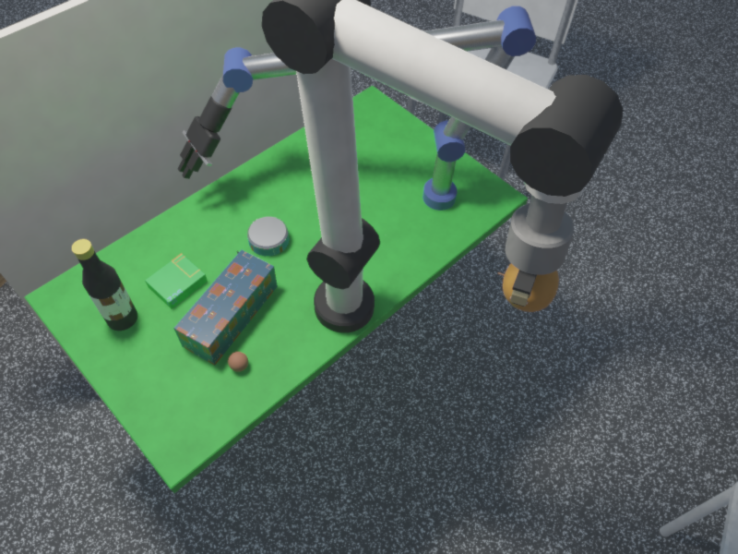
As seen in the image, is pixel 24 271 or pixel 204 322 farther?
pixel 24 271

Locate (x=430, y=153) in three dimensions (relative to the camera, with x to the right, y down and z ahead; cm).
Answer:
(14.5, -29.2, 151.6)

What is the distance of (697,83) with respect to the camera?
9.839ft

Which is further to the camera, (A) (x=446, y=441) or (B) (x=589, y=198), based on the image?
(B) (x=589, y=198)

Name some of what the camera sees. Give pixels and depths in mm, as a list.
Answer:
- box (226, 307): 1181 mm
- bottle (105, 288): 1116 mm

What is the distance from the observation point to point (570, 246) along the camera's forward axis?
8.007 ft

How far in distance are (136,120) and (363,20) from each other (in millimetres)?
892

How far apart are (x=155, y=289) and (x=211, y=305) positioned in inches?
5.79

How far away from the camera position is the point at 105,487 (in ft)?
6.21

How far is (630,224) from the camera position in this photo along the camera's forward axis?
2510mm

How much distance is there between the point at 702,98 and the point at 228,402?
2735 millimetres

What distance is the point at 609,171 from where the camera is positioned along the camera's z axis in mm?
2668

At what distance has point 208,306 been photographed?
46.49 inches

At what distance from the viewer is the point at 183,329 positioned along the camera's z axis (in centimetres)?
115.2

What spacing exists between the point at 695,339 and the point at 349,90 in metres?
1.88

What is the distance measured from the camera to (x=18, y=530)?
5.968 ft

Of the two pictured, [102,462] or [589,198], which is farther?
[589,198]

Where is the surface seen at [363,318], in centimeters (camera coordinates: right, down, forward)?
(-1.1, 7.8, 122.1)
